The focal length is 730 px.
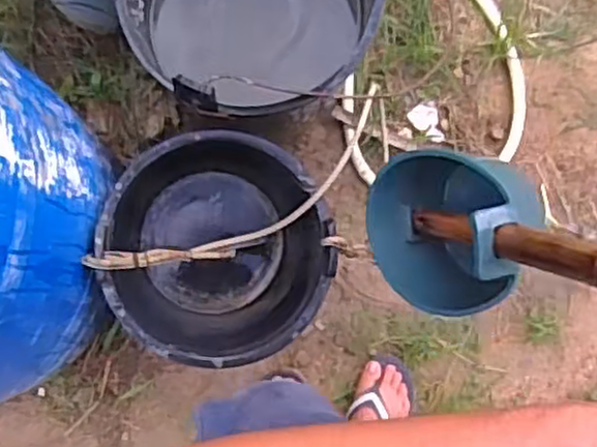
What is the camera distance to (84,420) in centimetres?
130.5

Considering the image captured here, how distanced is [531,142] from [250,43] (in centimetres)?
55.9

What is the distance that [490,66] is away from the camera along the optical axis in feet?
4.46

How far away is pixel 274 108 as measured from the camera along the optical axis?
1029mm

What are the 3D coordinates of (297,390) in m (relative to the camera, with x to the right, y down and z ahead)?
(-0.003, 0.189, 0.821)

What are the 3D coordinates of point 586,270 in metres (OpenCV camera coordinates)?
(0.226, 0.037, 0.590)

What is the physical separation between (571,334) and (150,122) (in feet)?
2.84

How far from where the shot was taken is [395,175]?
92.3cm

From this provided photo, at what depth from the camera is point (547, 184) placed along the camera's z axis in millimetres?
1381

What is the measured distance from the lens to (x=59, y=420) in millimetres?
1309

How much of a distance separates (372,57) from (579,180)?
44.5cm

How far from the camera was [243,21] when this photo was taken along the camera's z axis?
47.96 inches

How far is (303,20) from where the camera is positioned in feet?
3.95

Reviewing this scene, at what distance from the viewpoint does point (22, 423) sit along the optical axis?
131.7 centimetres

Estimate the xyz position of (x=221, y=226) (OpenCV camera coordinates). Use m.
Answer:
(-0.148, 0.005, 1.362)

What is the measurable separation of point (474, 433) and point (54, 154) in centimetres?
70.7
